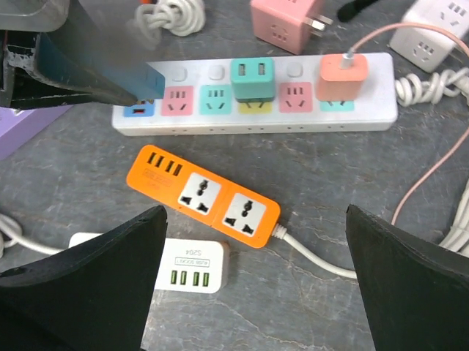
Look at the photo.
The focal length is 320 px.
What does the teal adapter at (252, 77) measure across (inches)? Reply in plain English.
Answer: The teal adapter at (252, 77) measures 1.6 inches across.
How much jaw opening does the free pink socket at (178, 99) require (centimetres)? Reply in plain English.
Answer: Side to side, the width of the free pink socket at (178, 99) is about 3.4 centimetres.
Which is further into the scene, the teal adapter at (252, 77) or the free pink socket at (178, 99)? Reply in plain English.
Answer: From the camera's viewpoint, the farther of the teal adapter at (252, 77) and the free pink socket at (178, 99) is the free pink socket.
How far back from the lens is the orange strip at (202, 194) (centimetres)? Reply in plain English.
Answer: The distance between the lens and the orange strip at (202, 194) is 31.5 centimetres.
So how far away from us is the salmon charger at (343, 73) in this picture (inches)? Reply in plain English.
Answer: The salmon charger at (343, 73) is at a depth of 11.1 inches.
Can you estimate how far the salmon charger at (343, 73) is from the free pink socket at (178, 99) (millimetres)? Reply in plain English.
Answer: Going straight from the free pink socket at (178, 99) to the salmon charger at (343, 73) covers 171 millimetres.
